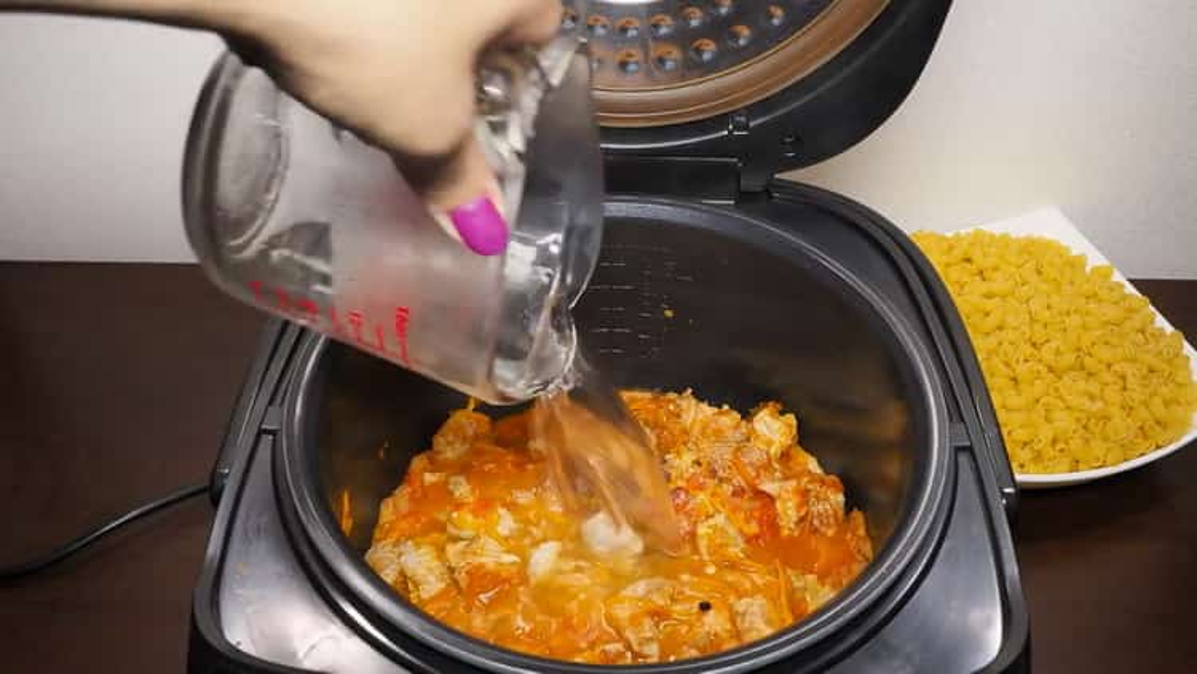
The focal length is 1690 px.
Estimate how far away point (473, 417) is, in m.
0.737
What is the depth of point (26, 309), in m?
0.874
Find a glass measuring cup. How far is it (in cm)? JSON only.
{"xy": [388, 243], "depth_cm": 49.9}
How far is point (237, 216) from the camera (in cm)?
50.2
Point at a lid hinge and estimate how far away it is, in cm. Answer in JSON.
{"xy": [675, 178], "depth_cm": 70.9}
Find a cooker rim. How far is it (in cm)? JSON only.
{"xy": [744, 657], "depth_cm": 53.9}
